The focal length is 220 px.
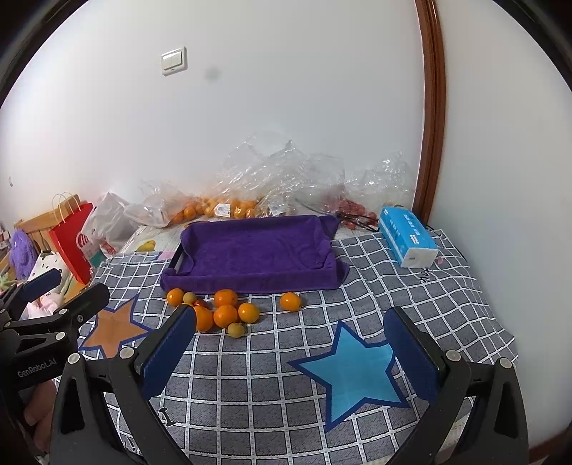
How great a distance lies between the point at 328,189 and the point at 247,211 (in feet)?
0.761

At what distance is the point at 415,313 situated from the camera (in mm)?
322

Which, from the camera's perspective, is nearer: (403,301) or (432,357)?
(432,357)

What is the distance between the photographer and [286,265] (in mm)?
443

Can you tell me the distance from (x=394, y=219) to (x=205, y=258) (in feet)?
1.433

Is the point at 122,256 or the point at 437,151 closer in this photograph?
the point at 122,256

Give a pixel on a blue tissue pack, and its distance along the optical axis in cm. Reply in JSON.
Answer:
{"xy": [408, 235], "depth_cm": 40.9}

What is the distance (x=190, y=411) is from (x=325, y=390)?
7.19 inches

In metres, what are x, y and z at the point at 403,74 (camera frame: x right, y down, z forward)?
(0.345, -0.514, 0.456)

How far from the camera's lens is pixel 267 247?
49.8 cm

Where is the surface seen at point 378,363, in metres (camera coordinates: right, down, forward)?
(0.124, 0.170, 0.262)

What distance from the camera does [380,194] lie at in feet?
1.934

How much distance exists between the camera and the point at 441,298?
33.5 centimetres

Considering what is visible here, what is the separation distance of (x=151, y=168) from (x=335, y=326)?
74.7 centimetres

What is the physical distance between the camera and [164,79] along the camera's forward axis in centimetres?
45.9

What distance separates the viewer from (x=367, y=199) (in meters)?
0.595

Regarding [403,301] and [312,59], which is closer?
[403,301]

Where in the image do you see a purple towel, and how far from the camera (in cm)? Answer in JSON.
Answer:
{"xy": [257, 250], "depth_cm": 48.8}

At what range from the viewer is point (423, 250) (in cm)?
38.7
